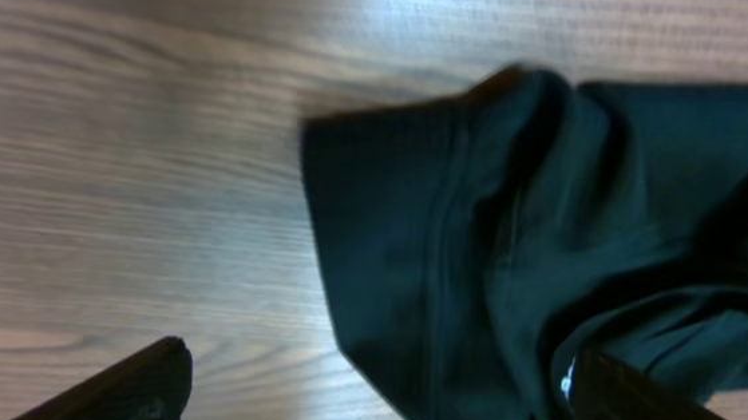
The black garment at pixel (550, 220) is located 13.0 centimeters from the end effector's fingertips.
